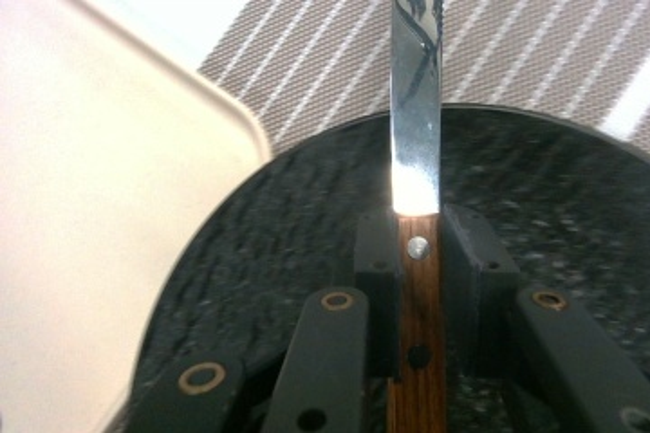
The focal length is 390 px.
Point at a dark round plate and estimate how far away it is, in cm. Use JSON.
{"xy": [614, 235], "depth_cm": 12.0}
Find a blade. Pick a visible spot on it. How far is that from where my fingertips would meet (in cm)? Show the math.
Where the fingertips would meet: at (412, 246), depth ≈ 11.2 cm
Blade: at (423, 138), depth ≈ 9.7 cm
Ahead = object depth - fingertip depth = 9.7 - 11.2 = -1.5 cm
Right of the fingertips ≈ 0.1 cm
Down from the fingertips ≈ -2.8 cm
Distance = √(ahead² + right² + down²) = √((-1.5)² + 0.1² + (-2.8)²) = 3.2 cm
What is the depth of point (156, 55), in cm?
16.7
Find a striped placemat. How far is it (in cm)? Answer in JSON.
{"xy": [641, 67], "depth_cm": 14.3}
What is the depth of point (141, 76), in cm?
17.0
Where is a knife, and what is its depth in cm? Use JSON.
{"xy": [417, 388], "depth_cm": 9.2}
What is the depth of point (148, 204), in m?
0.162
